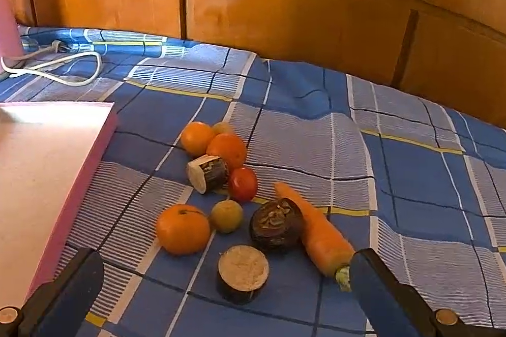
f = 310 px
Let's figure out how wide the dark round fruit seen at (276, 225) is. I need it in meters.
about 0.043 m
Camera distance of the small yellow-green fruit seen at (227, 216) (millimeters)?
about 246 mm
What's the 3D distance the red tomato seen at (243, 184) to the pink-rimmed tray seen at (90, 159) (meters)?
about 0.145 m
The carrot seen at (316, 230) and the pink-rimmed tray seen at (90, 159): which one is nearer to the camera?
the carrot
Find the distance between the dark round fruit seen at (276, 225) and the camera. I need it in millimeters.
about 231 mm
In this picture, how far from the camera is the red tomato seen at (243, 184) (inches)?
about 10.7 in
